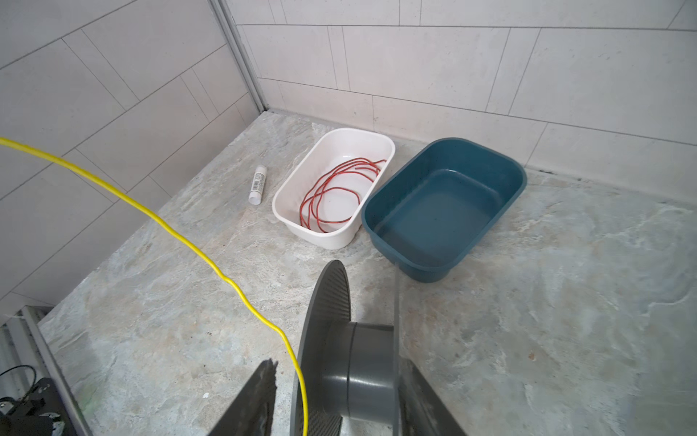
How far past the fingertips, in the pointing direction, is the dark blue bin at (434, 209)? Reply in plain English.
Answer:
The dark blue bin lies ahead of the gripper tips, along the gripper axis, by 0.349 m.
Which way should the end effector shift to line up with the dark blue bin, left or right? Reply in plain English.
Answer:
Compared with the jaws, the dark blue bin is off to the right.
